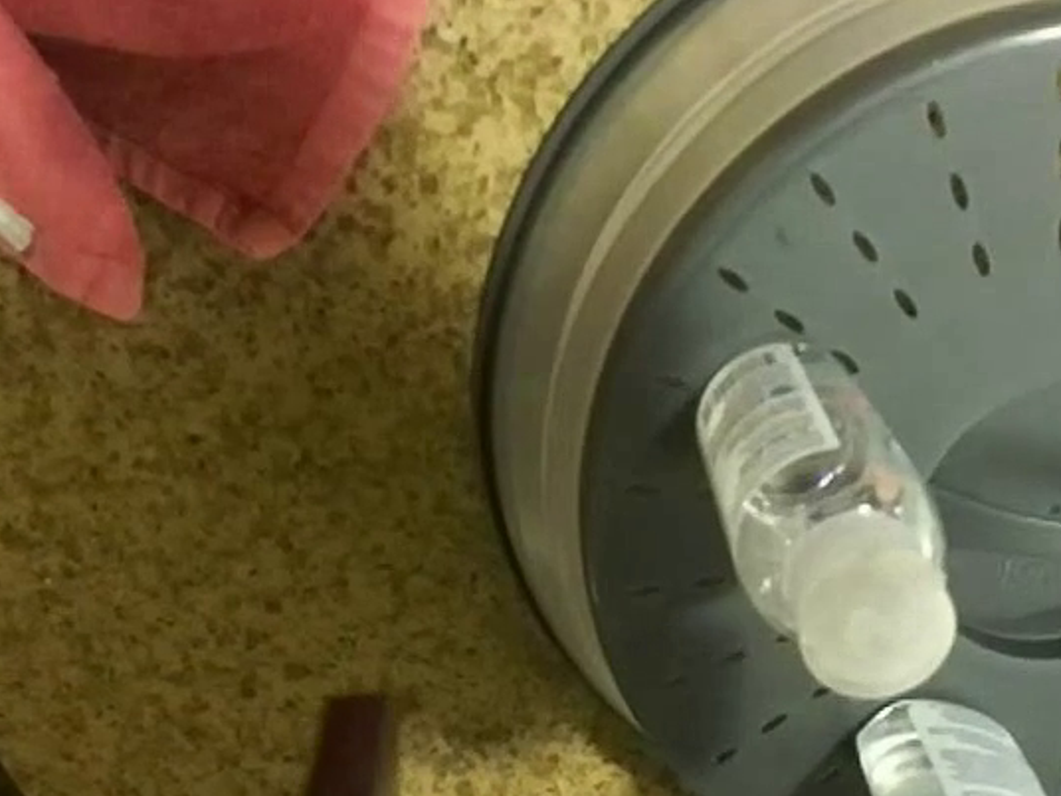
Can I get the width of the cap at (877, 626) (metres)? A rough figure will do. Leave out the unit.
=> 0.02
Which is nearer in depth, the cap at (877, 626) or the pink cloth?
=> cap
